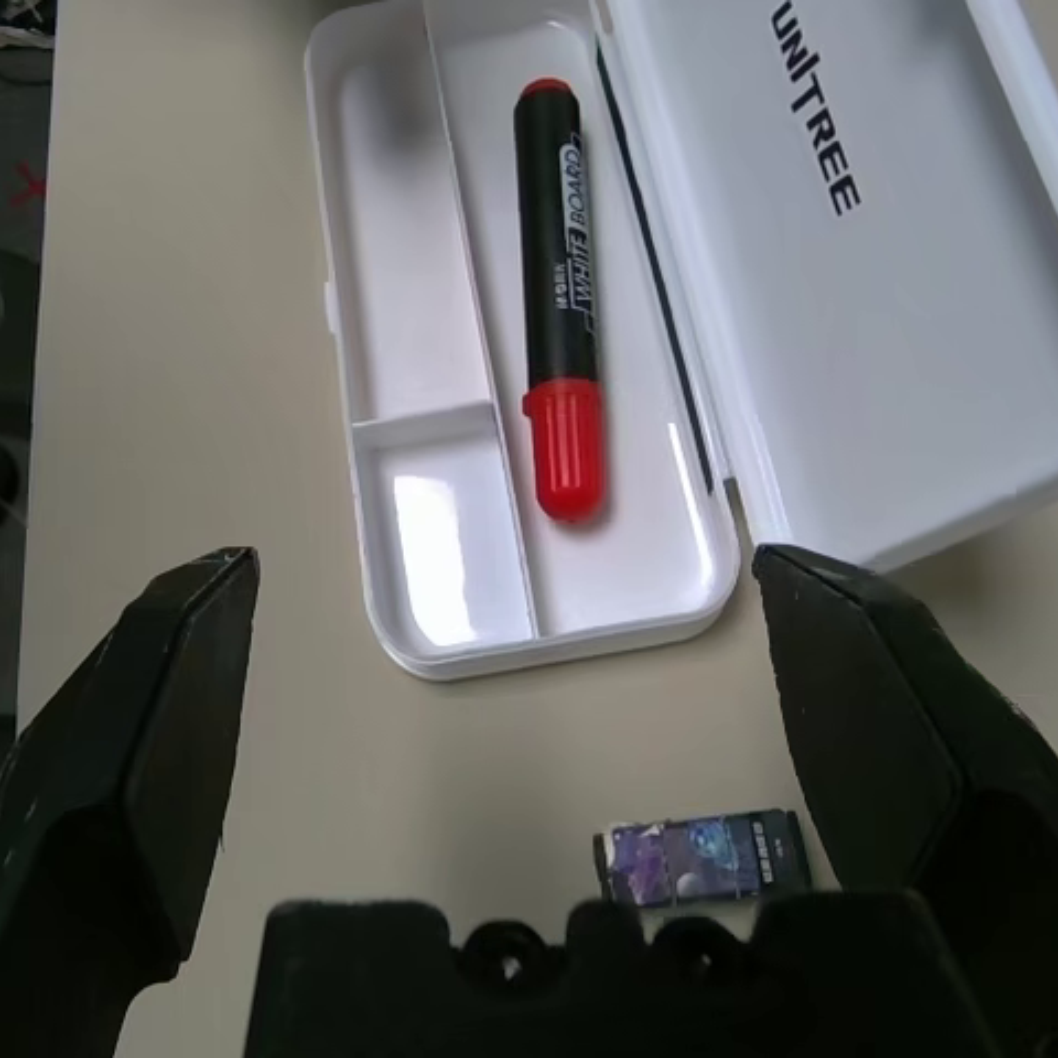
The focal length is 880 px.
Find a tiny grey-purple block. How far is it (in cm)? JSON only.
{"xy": [702, 856], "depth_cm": 17.7}
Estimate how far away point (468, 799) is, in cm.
19.1
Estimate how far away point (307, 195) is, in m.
0.251
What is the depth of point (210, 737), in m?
0.102
